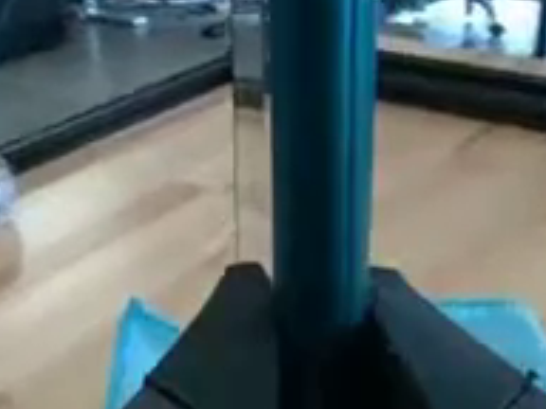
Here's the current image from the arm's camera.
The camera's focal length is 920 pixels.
Q1. In this picture, how far from the camera is the spot at 98,302 in cm?
A1. About 50.9 cm.

Q2. The spot at 240,407 is it farther from camera than the spot at 314,370?
A2. No.

Q3. Checking: how far is the spot at 359,83 from the spot at 391,382 in cm?
A3. About 2.7 cm.

Q4. how far is the spot at 98,302 from the spot at 393,291 in real life
Measure in cm.
A4. About 42.9 cm.

Q5. Please report the distance between the lens and the spot at 391,382. Measure in cm.
A5. About 8.4 cm.

Q6. Camera distance of the spot at 359,83 in cm?
A6. About 8.4 cm.

